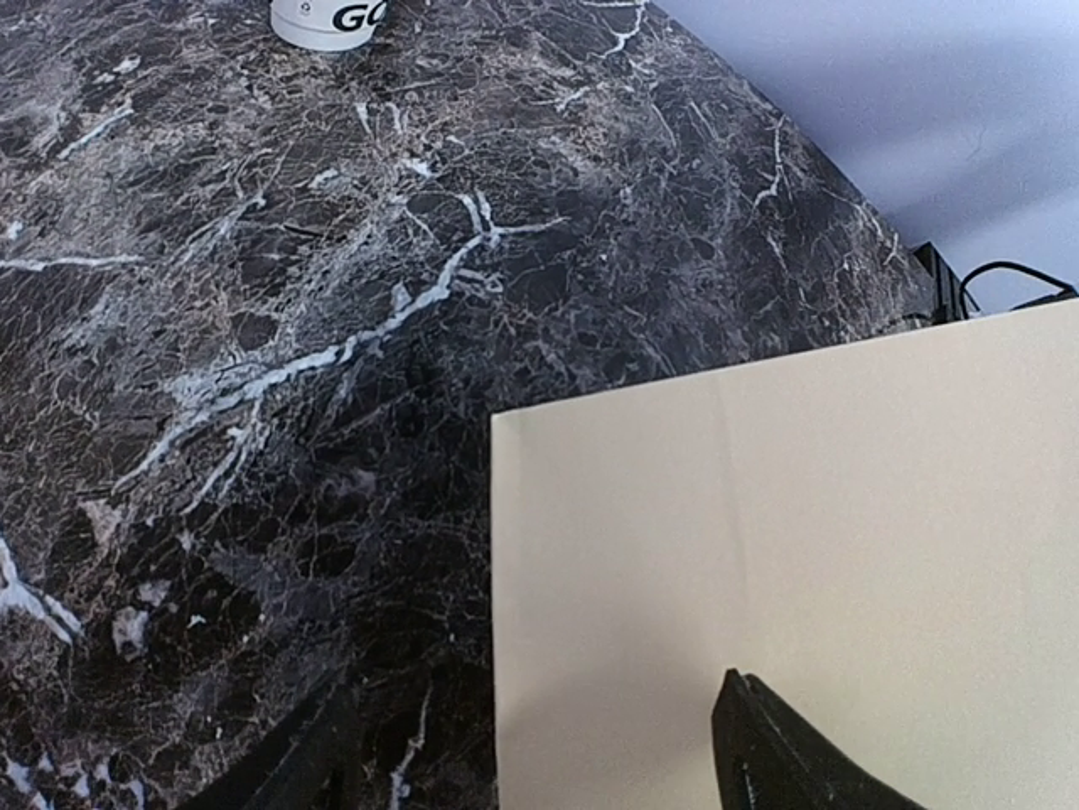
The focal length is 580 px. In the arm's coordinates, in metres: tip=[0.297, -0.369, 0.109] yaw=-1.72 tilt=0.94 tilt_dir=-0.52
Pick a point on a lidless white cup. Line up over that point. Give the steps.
Lidless white cup: pixel (309, 24)
Going straight down, the gripper lands at: (411, 688)
Offset right in the image: about -0.088 m
Offset up in the image: about 0.289 m
Image right, in the arm's axes = (cos(yaw), sin(yaw)) = (cos(-1.72), sin(-1.72)) = (-0.149, -0.989)
Image up, in the arm's axes = (-sin(yaw), cos(yaw)) = (0.989, -0.149)
Move = offset right * image right + offset up * image up = -0.088 * (-0.149, -0.989) + 0.289 * (0.989, -0.149) = (0.299, 0.044) m
Target = tip + move = (0.297, -0.369) + (0.299, 0.044) = (0.596, -0.325) m
Distance to move = sqrt(0.299^2 + 0.044^2) = 0.302 m
Lined up to begin with (within 0.02 m)? 0.302 >= 0.02, so no
